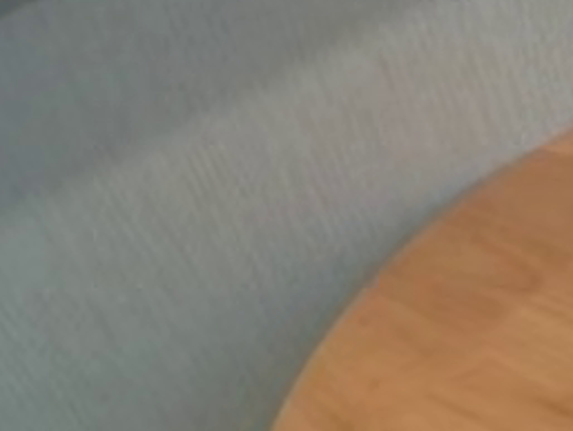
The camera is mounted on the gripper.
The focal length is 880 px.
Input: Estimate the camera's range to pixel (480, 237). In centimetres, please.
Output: 49.7 cm
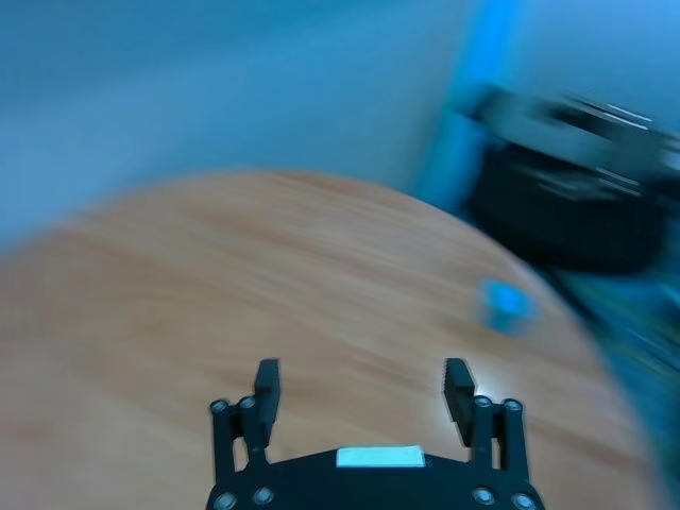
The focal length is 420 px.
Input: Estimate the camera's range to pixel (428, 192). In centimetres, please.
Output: 126.8 cm
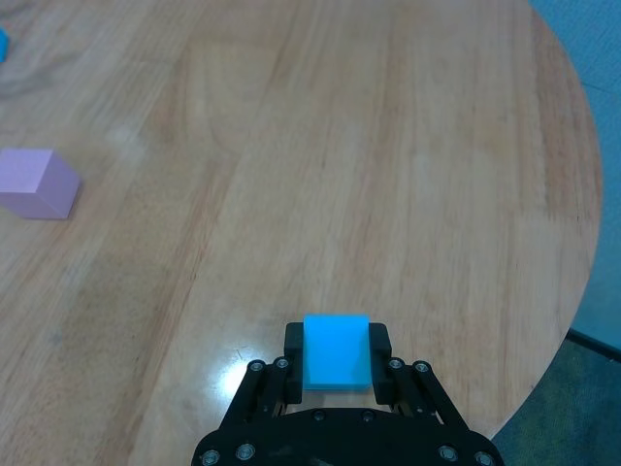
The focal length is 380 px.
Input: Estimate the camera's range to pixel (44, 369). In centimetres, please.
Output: 19.6 cm
